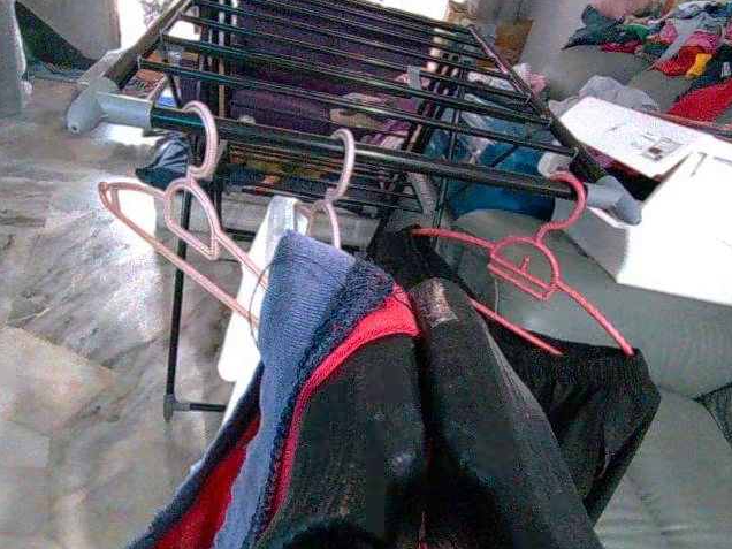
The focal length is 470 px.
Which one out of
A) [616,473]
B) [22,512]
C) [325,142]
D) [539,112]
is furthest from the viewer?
[22,512]

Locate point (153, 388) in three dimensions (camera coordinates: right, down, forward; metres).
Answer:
(-0.500, 0.268, 1.088)

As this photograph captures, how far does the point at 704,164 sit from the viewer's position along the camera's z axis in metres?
0.72

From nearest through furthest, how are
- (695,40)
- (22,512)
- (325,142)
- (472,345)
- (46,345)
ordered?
1. (472,345)
2. (325,142)
3. (22,512)
4. (46,345)
5. (695,40)

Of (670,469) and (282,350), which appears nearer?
(282,350)

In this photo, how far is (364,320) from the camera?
73 mm

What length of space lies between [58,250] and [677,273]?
1.58 meters

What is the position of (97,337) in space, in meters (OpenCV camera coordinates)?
(-0.677, 0.159, 1.163)

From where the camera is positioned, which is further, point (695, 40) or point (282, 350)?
point (695, 40)

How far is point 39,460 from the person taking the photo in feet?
2.98

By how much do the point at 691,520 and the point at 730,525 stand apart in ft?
0.23

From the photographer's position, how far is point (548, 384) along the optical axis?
51.8 centimetres

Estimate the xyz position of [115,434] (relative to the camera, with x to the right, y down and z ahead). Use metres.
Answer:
(-0.532, 0.340, 0.982)

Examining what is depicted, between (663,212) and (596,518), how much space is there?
515 mm

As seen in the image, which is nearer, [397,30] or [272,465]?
[272,465]

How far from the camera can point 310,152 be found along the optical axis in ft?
1.32

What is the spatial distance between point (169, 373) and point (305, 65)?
0.73m

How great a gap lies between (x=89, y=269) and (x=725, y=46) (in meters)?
1.95

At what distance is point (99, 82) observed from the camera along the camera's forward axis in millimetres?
368

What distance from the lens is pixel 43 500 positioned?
2.816 ft

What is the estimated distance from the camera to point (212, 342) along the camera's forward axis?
4.072ft

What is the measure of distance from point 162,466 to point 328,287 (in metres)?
1.04

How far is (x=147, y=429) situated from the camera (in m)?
1.01
